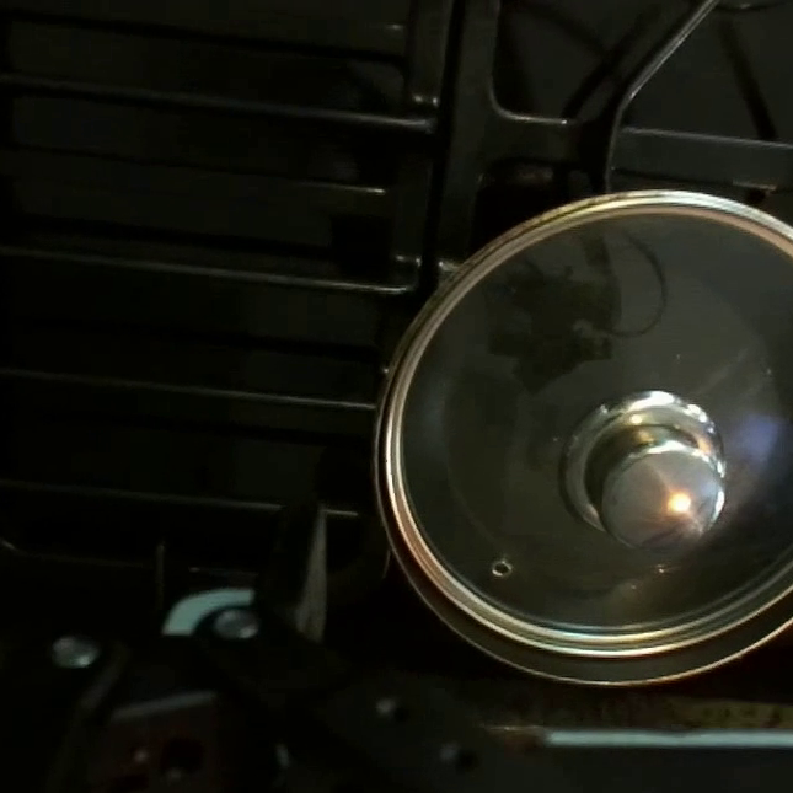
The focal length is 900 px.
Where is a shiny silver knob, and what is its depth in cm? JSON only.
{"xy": [646, 462], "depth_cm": 31.4}
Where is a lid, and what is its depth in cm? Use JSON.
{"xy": [635, 416], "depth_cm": 33.0}
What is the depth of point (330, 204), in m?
0.39
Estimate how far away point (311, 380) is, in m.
0.42
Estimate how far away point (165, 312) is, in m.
0.42
